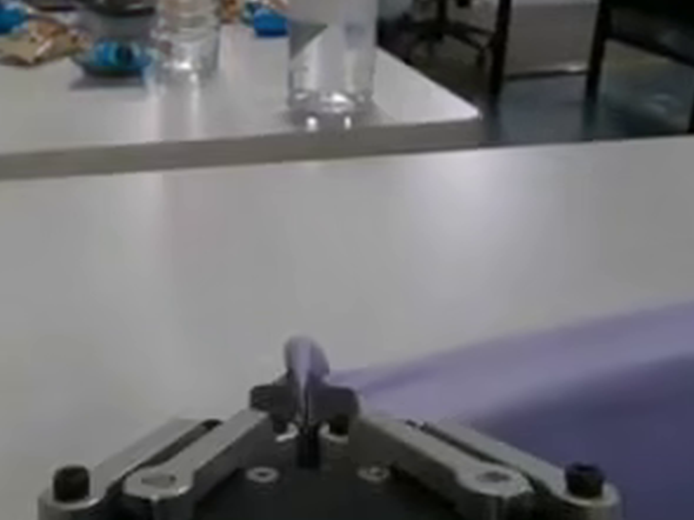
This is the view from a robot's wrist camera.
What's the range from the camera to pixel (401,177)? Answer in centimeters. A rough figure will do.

48cm

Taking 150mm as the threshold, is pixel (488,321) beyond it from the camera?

yes

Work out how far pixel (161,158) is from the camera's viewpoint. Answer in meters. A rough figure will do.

0.53m

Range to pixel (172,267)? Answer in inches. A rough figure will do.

15in

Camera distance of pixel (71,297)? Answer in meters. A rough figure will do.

0.35m

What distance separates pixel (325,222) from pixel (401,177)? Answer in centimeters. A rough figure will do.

8cm

